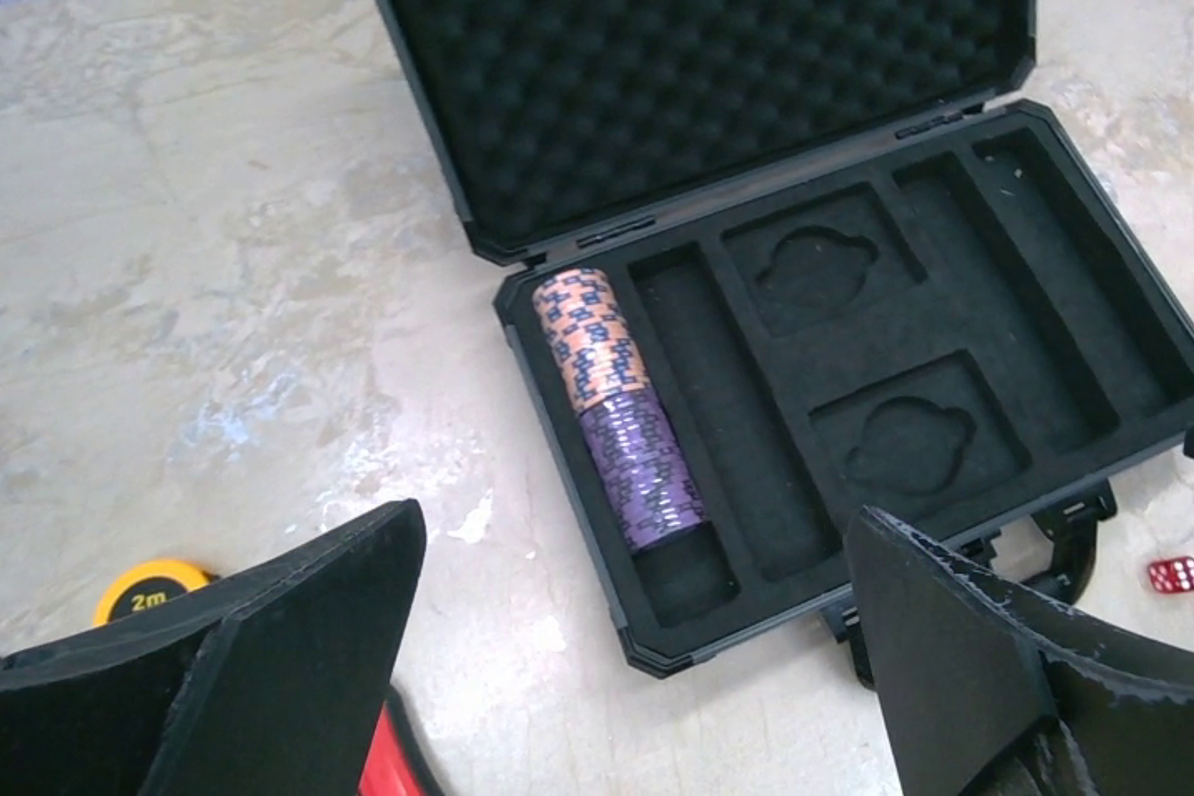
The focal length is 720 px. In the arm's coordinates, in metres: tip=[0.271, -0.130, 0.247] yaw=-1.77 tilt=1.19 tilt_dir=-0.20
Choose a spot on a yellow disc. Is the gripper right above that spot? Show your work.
Yellow disc: at (160, 579)
Going straight down, the gripper lands at: (646, 596)
Offset right in the image ≈ -0.239 m
Offset up in the image ≈ 0.007 m
Image right, in the arm's axes = (cos(yaw), sin(yaw)) = (cos(-1.77), sin(-1.77)) = (-0.198, -0.980)
Image up, in the arm's axes = (-sin(yaw), cos(yaw)) = (0.980, -0.198)
Move = offset right × image right + offset up × image up = -0.239 × (-0.198, -0.980) + 0.007 × (0.980, -0.198) = (0.054, 0.233) m
Target = tip + move = (0.271, -0.130) + (0.054, 0.233) = (0.325, 0.103) m
Length of the move = √(0.054² + 0.233²) = 0.239 m
Lined up (within 0.02 m)? 0.239 ≥ 0.02, so no
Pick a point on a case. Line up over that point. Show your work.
Case: at (926, 352)
Going straight down, the gripper lands at: (646, 596)
Offset right in the image ≈ 0.138 m
Offset up in the image ≈ 0.120 m
Image right, in the arm's axes = (cos(yaw), sin(yaw)) = (cos(-1.77), sin(-1.77)) = (-0.198, -0.980)
Image up, in the arm's axes = (-sin(yaw), cos(yaw)) = (0.980, -0.198)
Move = offset right × image right + offset up × image up = 0.138 × (-0.198, -0.980) + 0.120 × (0.980, -0.198) = (0.090, -0.159) m
Target = tip + move = (0.271, -0.130) + (0.090, -0.159) = (0.361, -0.289) m
Length of the move = √(0.090² + (-0.159)²) = 0.183 m
Lined up to begin with (within 0.02 m)? 0.183 ≥ 0.02, so no
